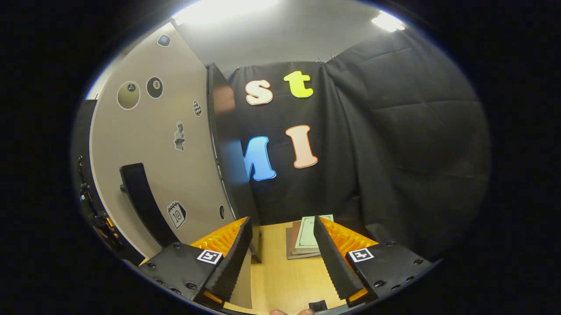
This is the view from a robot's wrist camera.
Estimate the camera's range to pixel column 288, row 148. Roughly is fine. ~89 cm
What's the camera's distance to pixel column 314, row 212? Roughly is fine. ~91 cm
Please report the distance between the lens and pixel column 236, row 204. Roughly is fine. ~39 cm
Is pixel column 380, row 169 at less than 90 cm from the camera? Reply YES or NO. YES
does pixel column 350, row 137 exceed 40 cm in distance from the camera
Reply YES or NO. YES
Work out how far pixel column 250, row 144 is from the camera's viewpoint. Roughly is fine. ~83 cm
